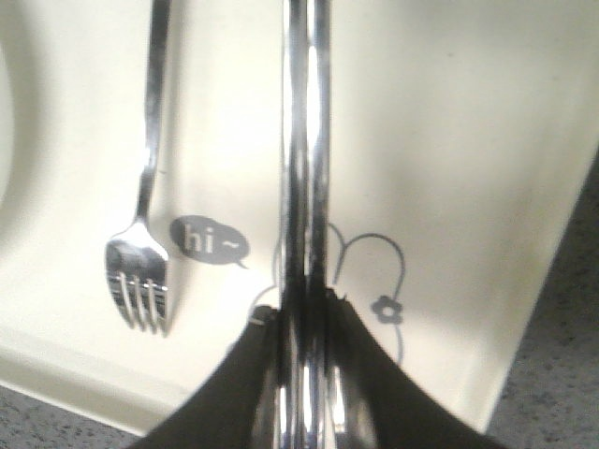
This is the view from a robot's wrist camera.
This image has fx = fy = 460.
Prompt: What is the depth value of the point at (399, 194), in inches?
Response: Roughly 6.3 inches.

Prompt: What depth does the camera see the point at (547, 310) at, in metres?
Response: Approximately 0.161 metres.

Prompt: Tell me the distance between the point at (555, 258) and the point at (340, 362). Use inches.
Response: 4.1 inches or so.

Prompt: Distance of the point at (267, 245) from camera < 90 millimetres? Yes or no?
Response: no

